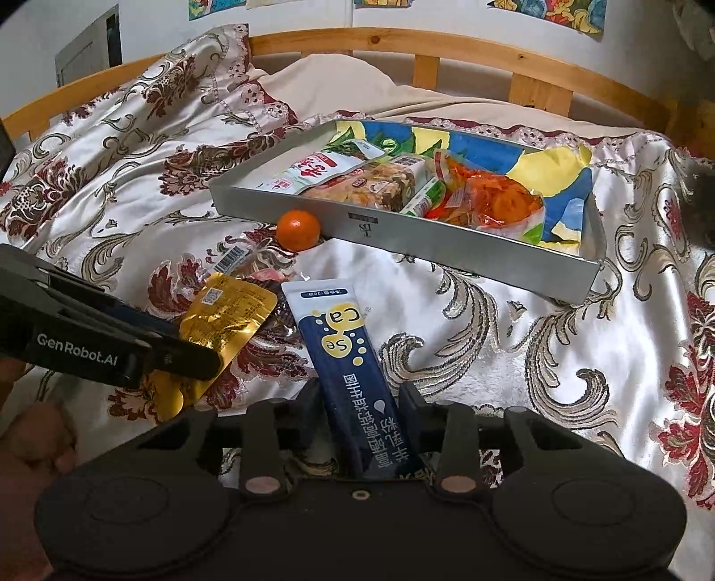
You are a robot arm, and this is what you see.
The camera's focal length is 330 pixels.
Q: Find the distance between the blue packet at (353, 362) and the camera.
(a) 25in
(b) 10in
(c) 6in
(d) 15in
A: c
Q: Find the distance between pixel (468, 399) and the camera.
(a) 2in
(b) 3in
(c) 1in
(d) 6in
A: d
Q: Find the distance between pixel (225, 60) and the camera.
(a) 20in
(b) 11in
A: a
